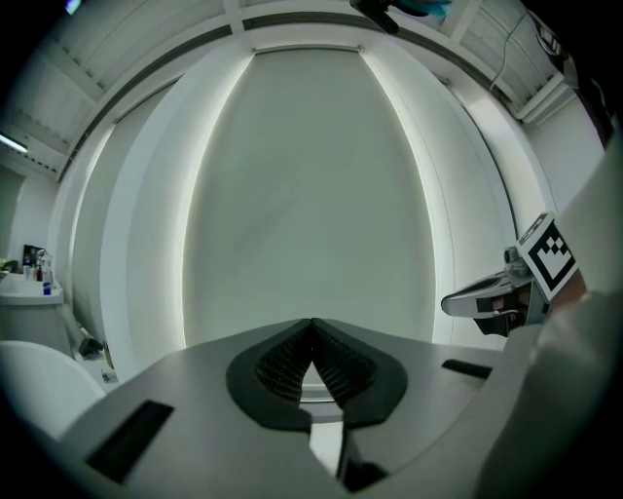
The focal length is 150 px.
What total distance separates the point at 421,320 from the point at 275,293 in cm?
43.7

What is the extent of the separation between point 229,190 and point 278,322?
0.400m

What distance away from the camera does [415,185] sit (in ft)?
1.319

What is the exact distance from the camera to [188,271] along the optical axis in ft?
1.190

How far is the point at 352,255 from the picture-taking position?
376 millimetres

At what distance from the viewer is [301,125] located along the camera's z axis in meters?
0.420

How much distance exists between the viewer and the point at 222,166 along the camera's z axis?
40.0 cm

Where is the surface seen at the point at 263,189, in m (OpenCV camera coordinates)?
(-0.136, -0.169, 0.392)

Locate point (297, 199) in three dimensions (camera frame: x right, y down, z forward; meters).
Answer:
(-0.038, -0.136, 0.390)

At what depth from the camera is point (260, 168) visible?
39.9cm

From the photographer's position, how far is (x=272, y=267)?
37.0cm

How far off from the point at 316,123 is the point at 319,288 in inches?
21.42

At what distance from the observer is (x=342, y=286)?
1.205ft

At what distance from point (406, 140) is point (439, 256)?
437 mm

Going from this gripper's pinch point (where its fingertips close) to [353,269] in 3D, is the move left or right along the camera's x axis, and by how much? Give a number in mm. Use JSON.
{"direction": "right", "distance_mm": 103}

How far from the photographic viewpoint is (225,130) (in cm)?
41.8

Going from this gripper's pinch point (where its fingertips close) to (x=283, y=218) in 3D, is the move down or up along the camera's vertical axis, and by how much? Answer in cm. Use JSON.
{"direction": "up", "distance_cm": 13.3}

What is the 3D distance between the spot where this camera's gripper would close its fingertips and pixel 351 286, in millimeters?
279

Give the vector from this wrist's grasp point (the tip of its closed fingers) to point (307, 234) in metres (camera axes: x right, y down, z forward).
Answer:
(-0.018, -0.091, 0.270)

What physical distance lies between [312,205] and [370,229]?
0.170m

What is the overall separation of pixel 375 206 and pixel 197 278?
21.89 inches

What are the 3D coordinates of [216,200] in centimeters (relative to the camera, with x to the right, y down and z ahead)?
(-28.4, -14.6, 38.7)
